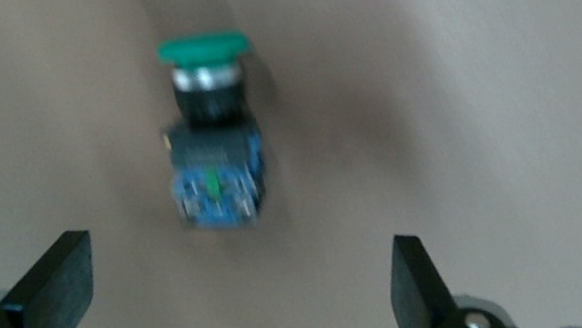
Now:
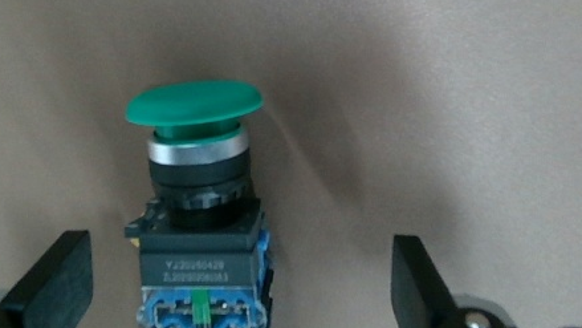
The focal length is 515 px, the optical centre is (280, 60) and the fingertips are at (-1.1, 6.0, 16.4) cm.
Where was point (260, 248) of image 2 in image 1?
[253, 147]
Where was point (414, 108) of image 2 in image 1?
[395, 47]
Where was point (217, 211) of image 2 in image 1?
[221, 121]
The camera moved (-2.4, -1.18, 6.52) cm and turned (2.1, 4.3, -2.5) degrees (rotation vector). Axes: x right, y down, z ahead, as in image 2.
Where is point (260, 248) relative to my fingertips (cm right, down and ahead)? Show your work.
In image 1: (253, 147)
Lens distortion: small
With the camera's turn undone = (253, 147) rotated by (-2.1, -4.3, 2.5) degrees = (209, 165)
Parallax in y = 165 - 248 = -83 px
Pixels from centre = 165 - 60 = 105 px
Depth = (focal length * move down - pixels from centre * move ahead) / parallax = (515 * (-1.18) - 105 * 6.52) / (-83) = (-607.7 - 684.6) / (-83) = -1292.3 / (-83) = 15.6 cm
Right of the camera = (x - centre x) * depth / focal length = (260 - 280) * 15.6 / 515 = -0.6 cm
Down from the camera = (y - centre y) * depth / focal length = (248 - 60) * 15.6 / 515 = 5.7 cm
From the fingertips = (right, down, depth) - fingertips = (-0.6, 5.7, 15.6) - (-1.1, 6.0, 16.4) = (0.5, -0.3, -0.8) cm
Between the fingers? yes
